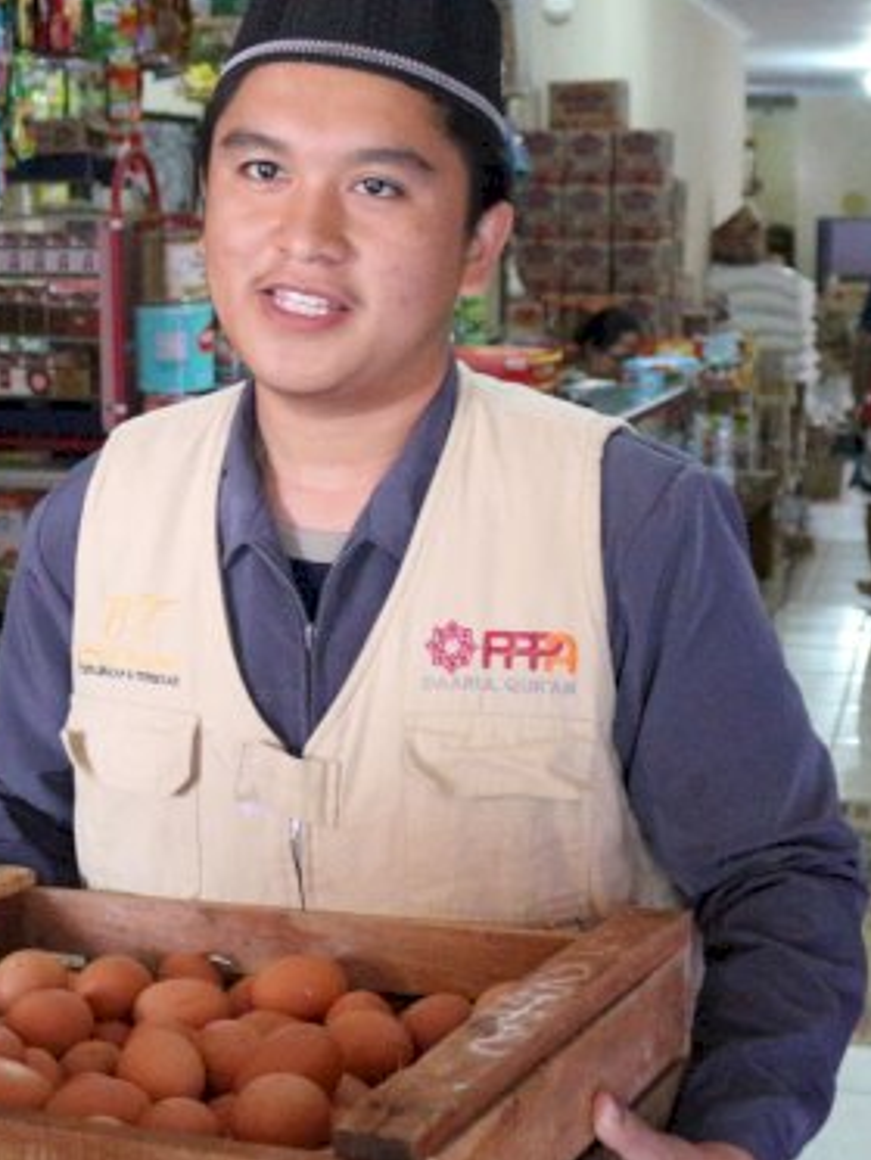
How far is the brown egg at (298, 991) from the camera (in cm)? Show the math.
Edges: (247, 988), (348, 988)
Physical size ≈ 6.8 cm
Apparent size = 348 − 247 = 101 px
Focal length ≈ 1950 px
Distance from the camera = focal length × physical size / apparent size = 1950 × 6.8 / 101 = 131.3 cm
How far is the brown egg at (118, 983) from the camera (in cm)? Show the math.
Edges: (71, 982), (152, 982)
Physical size ≈ 5.6 cm
Apparent size = 152 − 71 = 81 px
Distance from the camera = focal length × physical size / apparent size = 1950 × 5.6 / 81 = 134.8 cm
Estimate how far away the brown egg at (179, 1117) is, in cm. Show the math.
Edges: (144, 1113), (222, 1124)
Physical size ≈ 4.5 cm
Apparent size = √((222 − 144)² + (1124 − 1113)²) = 79 px
Distance from the camera = focal length × physical size / apparent size = 1950 × 4.5 / 79 = 111.1 cm
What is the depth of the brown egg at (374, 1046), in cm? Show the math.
Edges: (326, 1032), (409, 1032)
Physical size ≈ 5.3 cm
Apparent size = 409 − 326 = 83 px
Distance from the camera = focal length × physical size / apparent size = 1950 × 5.3 / 83 = 124.5 cm
